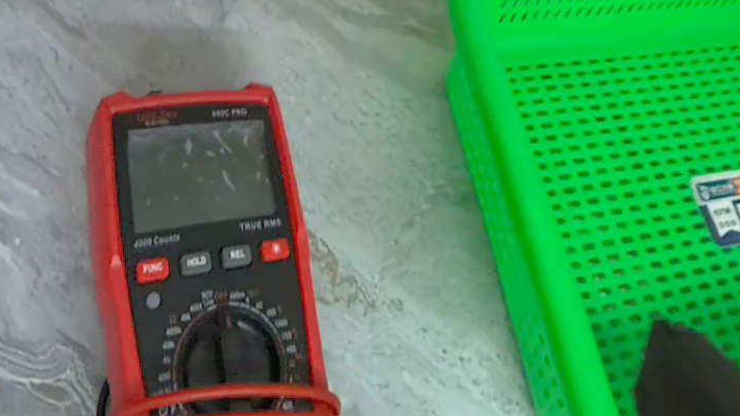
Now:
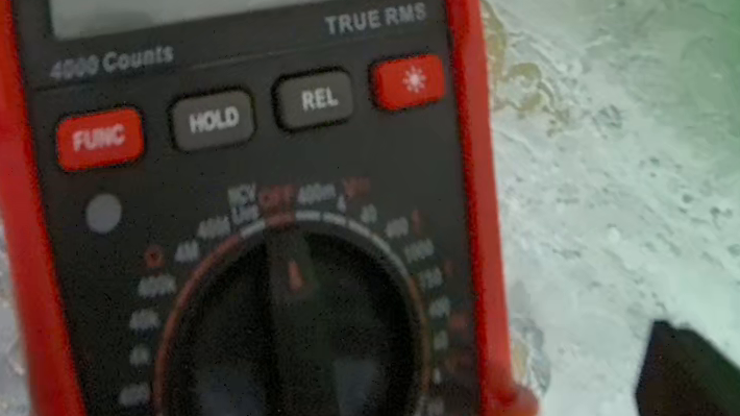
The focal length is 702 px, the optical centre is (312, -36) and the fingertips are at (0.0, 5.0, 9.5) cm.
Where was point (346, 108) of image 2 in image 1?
[249, 260]
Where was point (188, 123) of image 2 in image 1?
[186, 263]
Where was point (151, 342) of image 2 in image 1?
[171, 354]
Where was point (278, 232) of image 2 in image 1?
[222, 309]
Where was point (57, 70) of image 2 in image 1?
[135, 244]
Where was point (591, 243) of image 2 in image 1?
[393, 379]
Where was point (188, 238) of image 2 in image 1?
[186, 311]
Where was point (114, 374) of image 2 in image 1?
[155, 368]
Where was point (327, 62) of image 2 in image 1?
[240, 240]
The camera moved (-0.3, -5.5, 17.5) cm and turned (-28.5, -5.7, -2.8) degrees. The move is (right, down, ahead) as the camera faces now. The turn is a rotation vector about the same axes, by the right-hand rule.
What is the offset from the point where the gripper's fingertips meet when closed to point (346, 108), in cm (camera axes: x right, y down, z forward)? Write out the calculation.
Match in image 1: (249, 260)
Lens distortion: small, but non-square pixels can throw off triangulation
Depth by eye ≈ 10.4 cm
Right of the camera = (x - centre x) · depth / focal length = (346 - 312) · 10.4 / 702 = 0.5 cm
Down from the camera = (y - centre y) · depth / focal length = (108 - (-36)) · 10.4 / 702 = 2.1 cm
Offset = (right, down, depth) - fingertips = (0.5, 2.1, 10.4) - (0.0, 5.0, 9.5) = (0.5, -2.9, 0.9) cm
Is that point where the fingertips would close? no
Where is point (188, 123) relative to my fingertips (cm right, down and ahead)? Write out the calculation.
Match in image 1: (186, 263)
Lens distortion: small, but non-square pixels can throw off triangulation
Depth by eye ≈ 9.8 cm
Right of the camera = (x - centre x) · depth / focal length = (188 - 312) · 9.8 / 702 = -1.7 cm
Down from the camera = (y - centre y) · depth / focal length = (123 - (-36)) · 9.8 / 702 = 2.2 cm
Offset = (right, down, depth) - fingertips = (-1.7, 2.2, 9.8) - (0.0, 5.0, 9.5) = (-1.7, -2.8, 0.3) cm
Is that point where the fingertips would close? no
